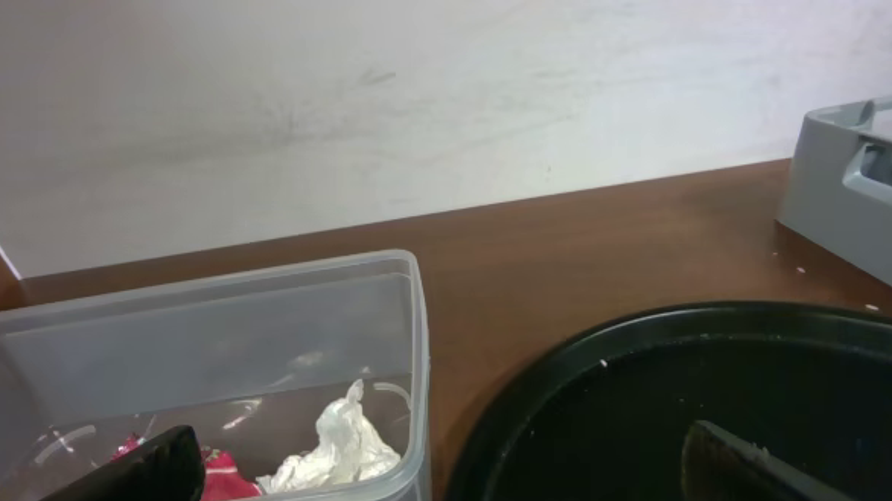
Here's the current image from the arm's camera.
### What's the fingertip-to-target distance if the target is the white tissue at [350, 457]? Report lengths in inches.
Around 8.4 in

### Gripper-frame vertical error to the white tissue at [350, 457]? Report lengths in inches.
Down by 5.9 in

